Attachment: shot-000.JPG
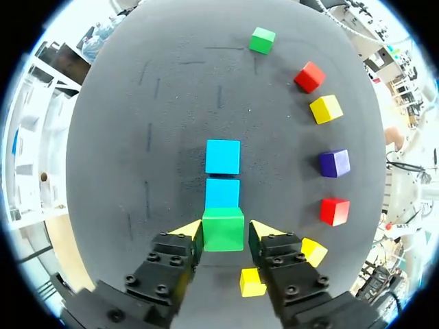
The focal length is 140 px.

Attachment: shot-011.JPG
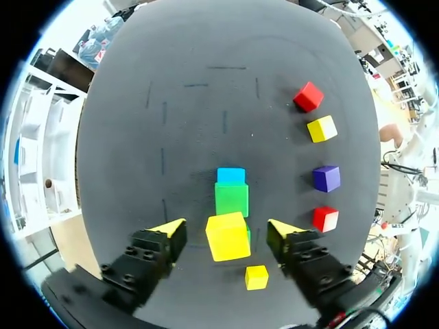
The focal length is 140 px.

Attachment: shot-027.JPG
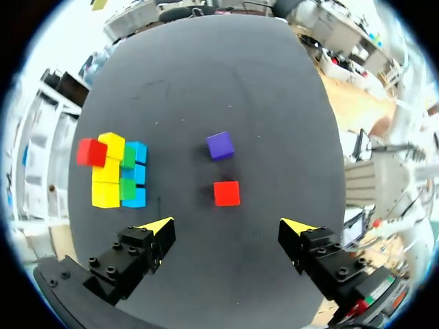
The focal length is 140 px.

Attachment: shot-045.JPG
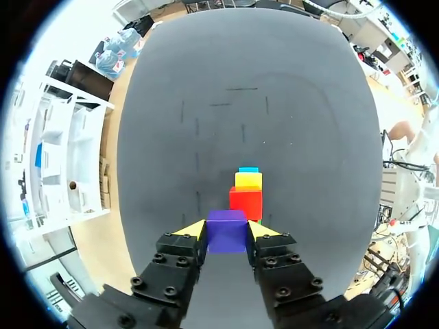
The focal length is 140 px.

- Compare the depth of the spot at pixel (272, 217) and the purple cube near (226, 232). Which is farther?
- the spot at pixel (272, 217)
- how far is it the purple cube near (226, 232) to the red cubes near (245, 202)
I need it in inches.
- 1.5 in
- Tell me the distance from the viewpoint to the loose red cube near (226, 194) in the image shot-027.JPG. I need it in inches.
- 6.9 in
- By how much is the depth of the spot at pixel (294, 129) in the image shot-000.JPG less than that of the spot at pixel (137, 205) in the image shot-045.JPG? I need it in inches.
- 4.4 in
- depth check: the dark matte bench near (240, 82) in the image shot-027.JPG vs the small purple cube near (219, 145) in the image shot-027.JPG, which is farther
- the dark matte bench
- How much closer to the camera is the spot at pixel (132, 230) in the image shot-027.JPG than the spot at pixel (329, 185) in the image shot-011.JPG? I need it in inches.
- 3.5 in
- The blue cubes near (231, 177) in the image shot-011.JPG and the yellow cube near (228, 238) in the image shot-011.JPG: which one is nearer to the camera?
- the yellow cube
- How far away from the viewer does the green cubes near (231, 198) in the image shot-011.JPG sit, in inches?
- 5.0 in
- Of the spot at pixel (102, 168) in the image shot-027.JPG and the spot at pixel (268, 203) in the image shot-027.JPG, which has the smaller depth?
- the spot at pixel (102, 168) in the image shot-027.JPG
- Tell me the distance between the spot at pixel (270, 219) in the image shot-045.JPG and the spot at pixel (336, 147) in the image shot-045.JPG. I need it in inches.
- 7.7 in
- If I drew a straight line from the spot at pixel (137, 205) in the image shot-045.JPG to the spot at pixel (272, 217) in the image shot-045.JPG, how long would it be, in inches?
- 11.1 in
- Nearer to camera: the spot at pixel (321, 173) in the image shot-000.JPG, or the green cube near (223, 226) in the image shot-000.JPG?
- the green cube near (223, 226) in the image shot-000.JPG
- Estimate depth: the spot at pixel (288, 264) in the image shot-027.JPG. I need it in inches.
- 7.3 in
